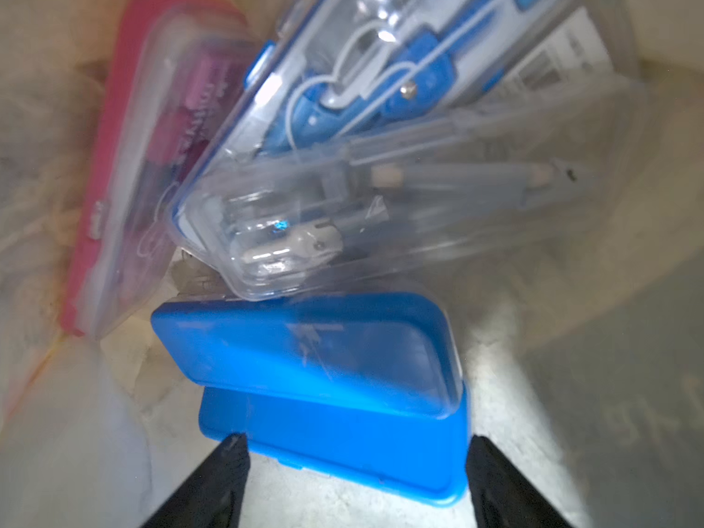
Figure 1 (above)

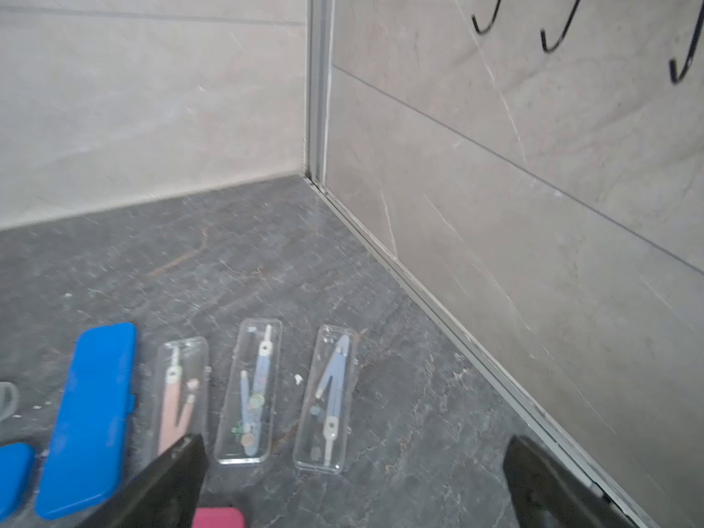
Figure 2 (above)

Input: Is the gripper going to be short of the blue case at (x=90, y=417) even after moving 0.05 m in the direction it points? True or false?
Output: true
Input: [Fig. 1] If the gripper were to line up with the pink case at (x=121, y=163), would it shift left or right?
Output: left
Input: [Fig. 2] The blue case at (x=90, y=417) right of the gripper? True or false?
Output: false
